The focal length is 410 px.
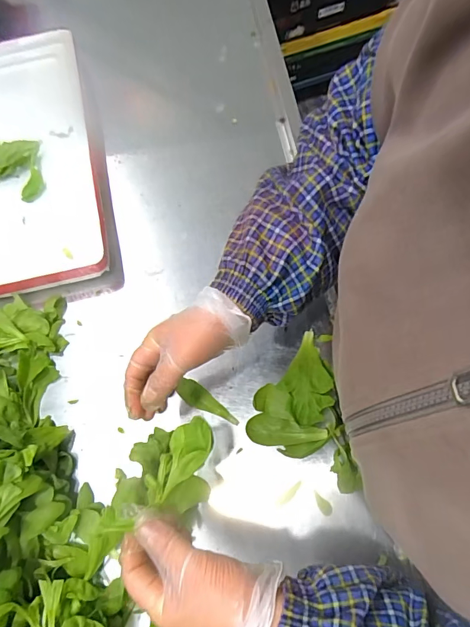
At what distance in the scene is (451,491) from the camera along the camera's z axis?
7.80 inches

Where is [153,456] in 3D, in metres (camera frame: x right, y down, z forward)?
(-0.085, 0.150, 0.396)

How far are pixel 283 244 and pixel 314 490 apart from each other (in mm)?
272

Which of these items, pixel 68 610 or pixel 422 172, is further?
pixel 68 610

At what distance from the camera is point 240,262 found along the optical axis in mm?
354

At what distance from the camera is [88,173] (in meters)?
0.624

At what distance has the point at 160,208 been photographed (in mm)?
576

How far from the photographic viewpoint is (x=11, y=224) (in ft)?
1.954

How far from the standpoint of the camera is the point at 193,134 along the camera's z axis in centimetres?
62.0

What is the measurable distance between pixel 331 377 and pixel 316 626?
266 mm

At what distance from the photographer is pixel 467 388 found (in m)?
0.189

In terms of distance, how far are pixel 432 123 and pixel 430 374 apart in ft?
0.415

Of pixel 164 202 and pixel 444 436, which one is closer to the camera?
pixel 444 436

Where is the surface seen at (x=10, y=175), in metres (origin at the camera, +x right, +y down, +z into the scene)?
(-0.312, -0.184, 0.586)

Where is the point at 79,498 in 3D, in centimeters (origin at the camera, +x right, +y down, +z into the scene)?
(-17.9, 21.4, 42.8)

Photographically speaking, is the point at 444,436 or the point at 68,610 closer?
the point at 444,436

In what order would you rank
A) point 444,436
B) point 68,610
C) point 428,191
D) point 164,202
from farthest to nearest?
point 164,202
point 68,610
point 428,191
point 444,436

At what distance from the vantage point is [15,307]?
50.9 cm

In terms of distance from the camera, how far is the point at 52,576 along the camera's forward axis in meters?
0.381

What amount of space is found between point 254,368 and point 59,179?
1.329 ft

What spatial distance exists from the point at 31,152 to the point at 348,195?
43.5cm

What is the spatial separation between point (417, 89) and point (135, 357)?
27.4 cm

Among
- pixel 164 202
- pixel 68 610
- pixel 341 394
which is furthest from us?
pixel 164 202
